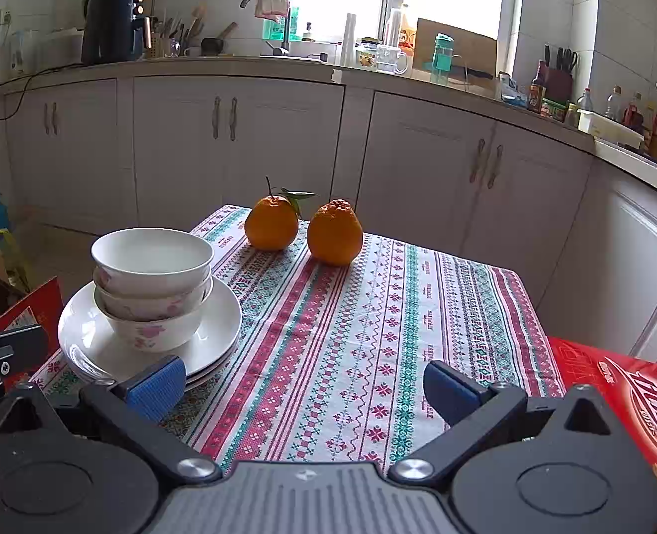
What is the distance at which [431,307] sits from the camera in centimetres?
48.6

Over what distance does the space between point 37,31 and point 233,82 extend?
1.16 metres

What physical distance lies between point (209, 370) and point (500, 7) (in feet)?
5.84

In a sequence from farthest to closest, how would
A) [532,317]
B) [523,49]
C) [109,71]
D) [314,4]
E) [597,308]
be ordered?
[314,4]
[523,49]
[109,71]
[597,308]
[532,317]

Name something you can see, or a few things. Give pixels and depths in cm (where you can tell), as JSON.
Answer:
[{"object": "bowls", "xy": [152, 283], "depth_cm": 25.4}, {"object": "red printed box", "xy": [642, 407]}]

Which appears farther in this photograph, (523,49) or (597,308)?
(523,49)

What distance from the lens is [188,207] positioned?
1267mm

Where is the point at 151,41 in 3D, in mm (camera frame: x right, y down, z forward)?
(-686, -912, 1155)

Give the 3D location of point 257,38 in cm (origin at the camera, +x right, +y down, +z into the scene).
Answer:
(-29.2, -99.5, 136.8)

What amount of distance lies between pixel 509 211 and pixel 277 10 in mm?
1117

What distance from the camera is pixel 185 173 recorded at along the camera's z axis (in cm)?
120.6

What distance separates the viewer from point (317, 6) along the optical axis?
1357mm

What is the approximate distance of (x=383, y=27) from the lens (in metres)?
1.35

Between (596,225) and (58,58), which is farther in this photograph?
(58,58)

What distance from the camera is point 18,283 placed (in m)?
0.92

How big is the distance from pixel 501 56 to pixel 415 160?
822mm

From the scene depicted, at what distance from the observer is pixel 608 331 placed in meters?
0.78

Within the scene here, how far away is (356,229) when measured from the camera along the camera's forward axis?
0.51 metres
